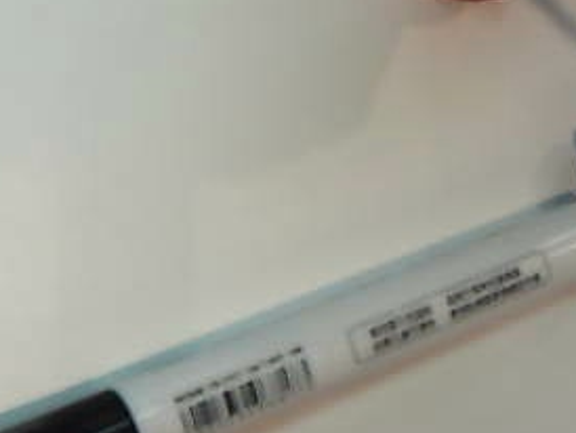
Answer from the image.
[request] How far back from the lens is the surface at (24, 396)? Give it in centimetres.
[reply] The surface at (24, 396) lies at roughly 14.8 cm from the camera.
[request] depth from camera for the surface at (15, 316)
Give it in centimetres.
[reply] From the viewpoint of this photo, the surface at (15, 316) is 14.8 cm away.
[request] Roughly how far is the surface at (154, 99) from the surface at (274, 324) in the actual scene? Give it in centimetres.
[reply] The surface at (154, 99) and the surface at (274, 324) are 4.3 cm apart.
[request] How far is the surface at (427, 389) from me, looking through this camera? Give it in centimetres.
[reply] Relative to the camera, the surface at (427, 389) sits at a depth of 18.4 cm.
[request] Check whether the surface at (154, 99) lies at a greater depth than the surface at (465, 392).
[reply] No
